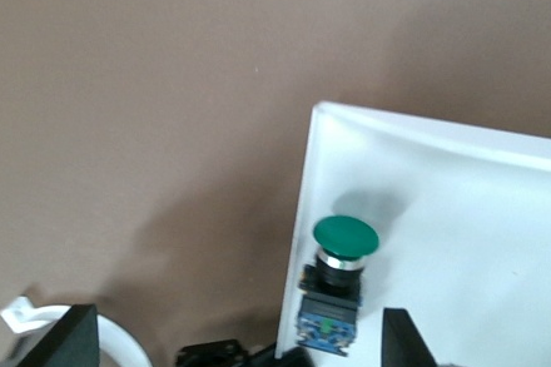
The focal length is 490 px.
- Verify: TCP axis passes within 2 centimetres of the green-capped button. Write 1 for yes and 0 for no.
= 0
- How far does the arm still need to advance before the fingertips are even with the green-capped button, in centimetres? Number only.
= 11.6
